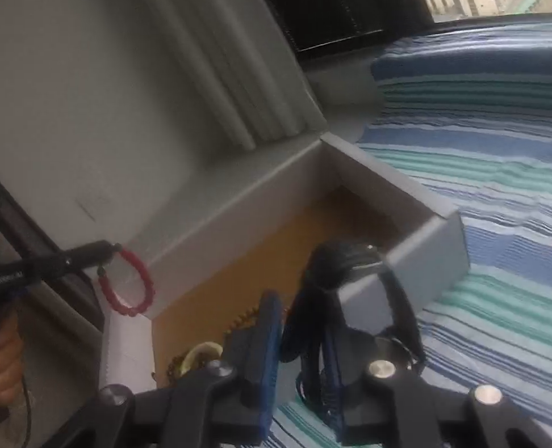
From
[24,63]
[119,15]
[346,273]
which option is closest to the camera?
[346,273]

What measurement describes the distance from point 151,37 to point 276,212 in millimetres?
721

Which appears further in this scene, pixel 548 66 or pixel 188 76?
pixel 188 76

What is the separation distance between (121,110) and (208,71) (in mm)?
292

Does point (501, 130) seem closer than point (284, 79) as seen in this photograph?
Yes

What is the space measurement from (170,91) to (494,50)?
880 millimetres

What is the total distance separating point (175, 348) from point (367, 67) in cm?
70.7

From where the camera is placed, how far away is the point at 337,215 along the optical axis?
0.57 m

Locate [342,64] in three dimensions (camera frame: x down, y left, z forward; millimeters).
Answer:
(-399, -164, 800)

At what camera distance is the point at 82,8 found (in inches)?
30.05

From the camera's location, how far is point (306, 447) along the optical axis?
0.32 metres

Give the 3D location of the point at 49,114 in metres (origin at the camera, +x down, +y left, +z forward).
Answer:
(-0.300, 0.653, 0.809)

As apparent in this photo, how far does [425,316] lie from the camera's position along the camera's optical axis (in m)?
0.36

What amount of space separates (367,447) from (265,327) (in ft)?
0.93

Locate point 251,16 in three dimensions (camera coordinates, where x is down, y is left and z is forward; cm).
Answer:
(-48.3, 6.3, 71.2)

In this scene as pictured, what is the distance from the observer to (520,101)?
492mm

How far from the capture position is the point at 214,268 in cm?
63.4

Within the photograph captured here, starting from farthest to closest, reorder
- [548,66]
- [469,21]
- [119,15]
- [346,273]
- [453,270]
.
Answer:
[119,15]
[469,21]
[548,66]
[453,270]
[346,273]

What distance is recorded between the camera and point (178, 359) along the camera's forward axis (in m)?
0.51

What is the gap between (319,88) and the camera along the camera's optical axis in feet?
2.91

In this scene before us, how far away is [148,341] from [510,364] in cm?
55.2

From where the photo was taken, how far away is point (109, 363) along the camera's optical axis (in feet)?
1.41

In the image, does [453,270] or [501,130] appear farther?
[501,130]
